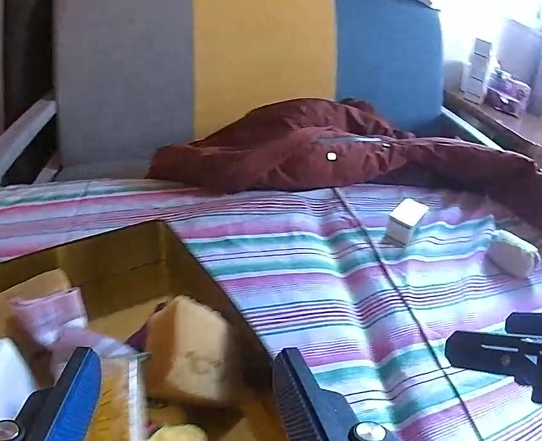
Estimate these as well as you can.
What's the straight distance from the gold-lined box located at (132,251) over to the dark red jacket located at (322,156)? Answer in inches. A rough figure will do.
~11 inches.
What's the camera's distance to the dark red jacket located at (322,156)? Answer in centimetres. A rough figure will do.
~51 centimetres.
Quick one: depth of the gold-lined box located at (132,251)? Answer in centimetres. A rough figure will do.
~35 centimetres.
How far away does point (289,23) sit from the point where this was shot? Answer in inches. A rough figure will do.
~37 inches.
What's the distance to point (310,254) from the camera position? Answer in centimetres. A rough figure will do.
~42 centimetres.
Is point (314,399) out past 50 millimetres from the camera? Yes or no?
Yes.
